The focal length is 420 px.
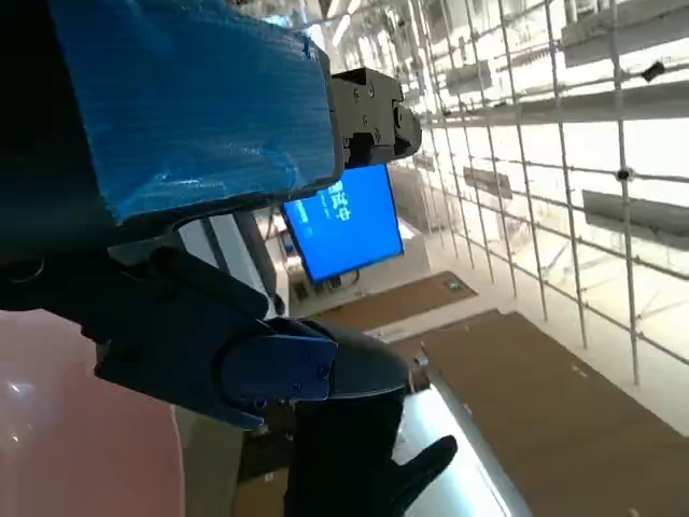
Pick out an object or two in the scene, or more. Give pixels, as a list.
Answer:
- blue screen [347,224]

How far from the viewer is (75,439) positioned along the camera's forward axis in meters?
0.252
